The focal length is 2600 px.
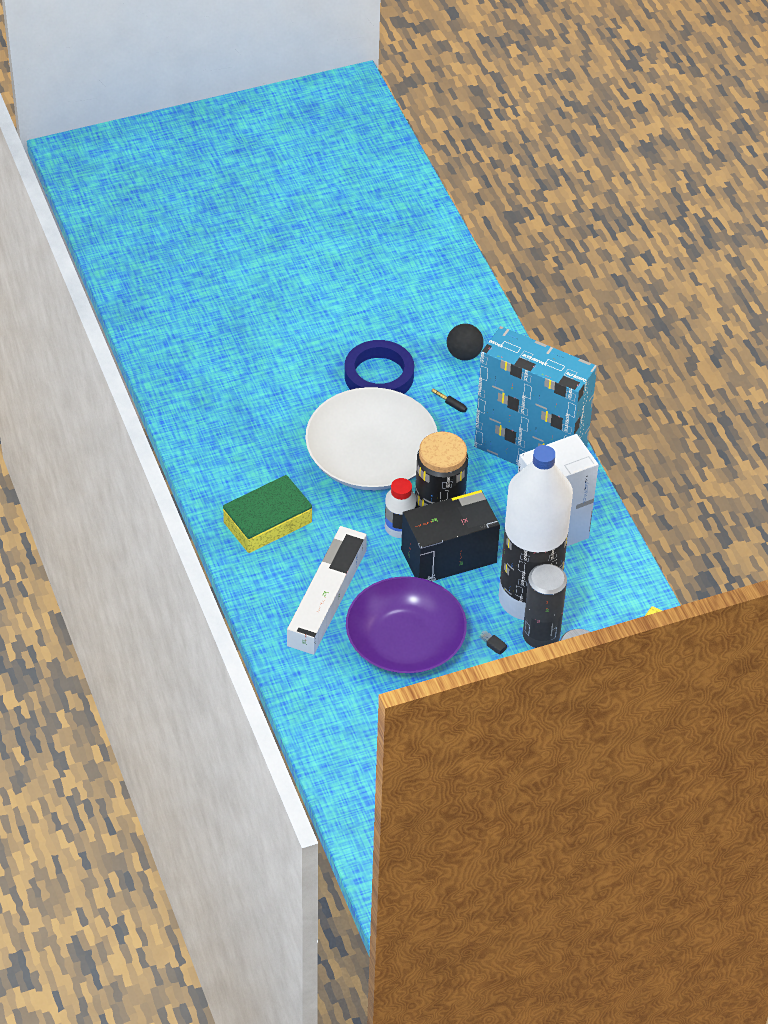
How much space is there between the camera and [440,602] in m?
3.68

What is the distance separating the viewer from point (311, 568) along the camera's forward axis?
3738 mm

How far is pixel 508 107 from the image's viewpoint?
5.55m

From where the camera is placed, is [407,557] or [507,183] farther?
[507,183]

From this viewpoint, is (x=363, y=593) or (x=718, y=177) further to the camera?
(x=718, y=177)

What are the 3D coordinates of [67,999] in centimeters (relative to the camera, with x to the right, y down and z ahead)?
(-50.7, 78.0, 416.3)

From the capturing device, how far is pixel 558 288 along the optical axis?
5.21 m

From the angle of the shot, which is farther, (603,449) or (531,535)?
(603,449)

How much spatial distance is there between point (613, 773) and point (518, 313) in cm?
213.2

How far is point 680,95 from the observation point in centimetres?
558.7

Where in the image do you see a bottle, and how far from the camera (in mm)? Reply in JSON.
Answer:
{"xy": [533, 526], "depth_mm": 3525}

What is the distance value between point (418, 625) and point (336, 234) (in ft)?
2.62

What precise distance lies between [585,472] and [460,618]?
0.887 ft

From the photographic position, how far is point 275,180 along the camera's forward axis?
4.25 m

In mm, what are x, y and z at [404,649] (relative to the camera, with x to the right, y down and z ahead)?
(29, 193, 3644)

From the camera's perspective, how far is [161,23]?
4221 millimetres

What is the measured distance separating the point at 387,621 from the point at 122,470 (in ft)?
1.44

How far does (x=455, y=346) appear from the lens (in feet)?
13.02
